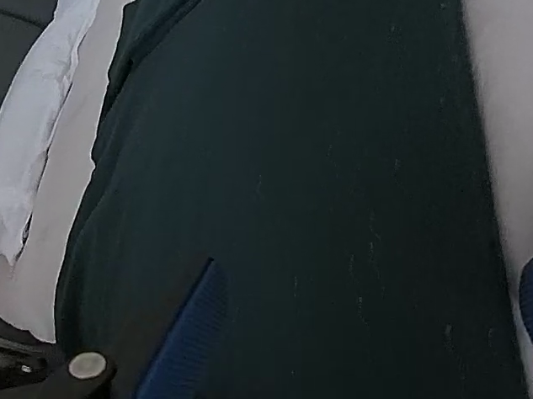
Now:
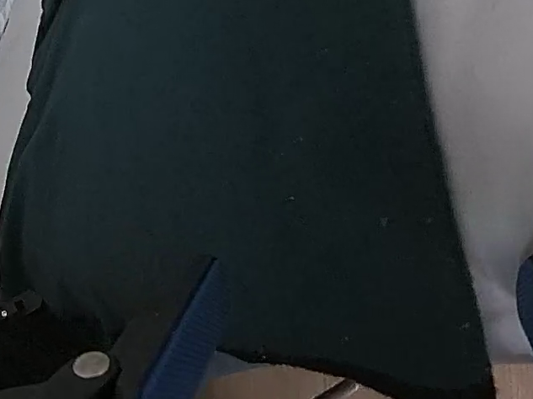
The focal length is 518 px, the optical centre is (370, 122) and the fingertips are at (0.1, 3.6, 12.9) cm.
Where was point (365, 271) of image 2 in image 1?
[433, 372]
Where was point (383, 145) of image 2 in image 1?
[453, 256]
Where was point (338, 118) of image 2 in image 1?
[409, 226]
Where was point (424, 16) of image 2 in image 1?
[492, 134]
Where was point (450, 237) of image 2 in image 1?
[511, 348]
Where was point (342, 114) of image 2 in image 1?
[413, 222]
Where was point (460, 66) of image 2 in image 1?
[526, 184]
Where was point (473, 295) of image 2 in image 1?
out of view
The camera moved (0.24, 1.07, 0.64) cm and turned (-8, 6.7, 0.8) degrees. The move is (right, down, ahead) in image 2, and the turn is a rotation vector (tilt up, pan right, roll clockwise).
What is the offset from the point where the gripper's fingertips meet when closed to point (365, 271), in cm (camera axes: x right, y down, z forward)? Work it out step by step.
Match in image 1: (433, 372)
Lens distortion: too large to triangulate
Depth ≈ 14.1 cm
Right of the camera = (x - centre x) * depth / focal length = (365 - 370) * 14.1 / 518 = -0.1 cm
Down from the camera = (y - centre y) * depth / focal length = (271 - 122) * 14.1 / 518 = 4.1 cm
From the fingertips = (right, down, depth) - fingertips = (-0.1, 4.1, 14.1) - (0.1, 3.6, 12.9) = (-0.2, 0.5, 1.2) cm
Would closing now pinch that exact spot? maybe
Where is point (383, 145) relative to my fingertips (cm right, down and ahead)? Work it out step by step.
Match in image 1: (453, 256)
Lens distortion: too large to triangulate
Depth ≈ 14.2 cm
Right of the camera = (x - centre x) * depth / focal length = (383 - 370) * 14.2 / 518 = 0.4 cm
Down from the camera = (y - centre y) * depth / focal length = (145 - 122) * 14.2 / 518 = 0.6 cm
From the fingertips = (right, down, depth) - fingertips = (0.4, 0.6, 14.2) - (0.1, 3.6, 12.9) = (0.3, -3.0, 1.3) cm
Would closing now pinch that exact spot? no
